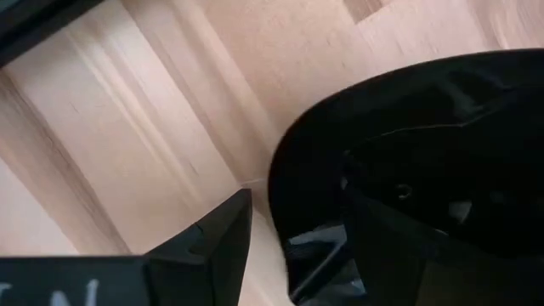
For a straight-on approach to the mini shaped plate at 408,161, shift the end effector 4 centimeters to the right and 2 centimeters up.
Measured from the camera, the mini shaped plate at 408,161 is 10 centimeters away.
